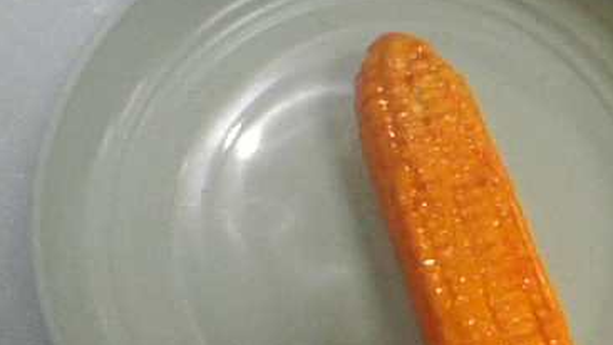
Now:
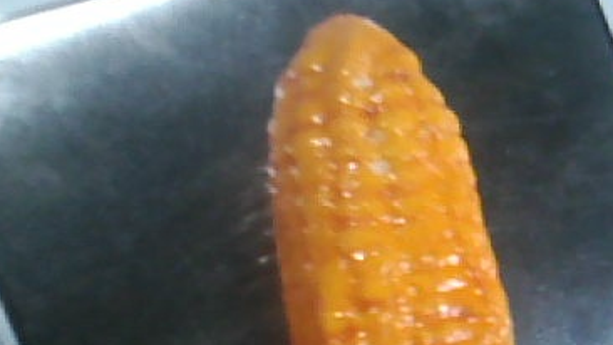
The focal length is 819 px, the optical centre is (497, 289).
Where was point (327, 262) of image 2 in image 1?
moved
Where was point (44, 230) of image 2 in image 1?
out of view
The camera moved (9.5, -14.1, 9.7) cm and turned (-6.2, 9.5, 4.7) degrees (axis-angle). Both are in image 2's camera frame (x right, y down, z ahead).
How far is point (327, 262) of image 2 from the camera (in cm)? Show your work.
Same point in image 1: it moved, so can't triangulate
Depth ≈ 13.0 cm
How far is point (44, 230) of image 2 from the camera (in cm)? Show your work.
Same point in image 1: out of view, so can't triangulate
Depth ≈ 15.2 cm
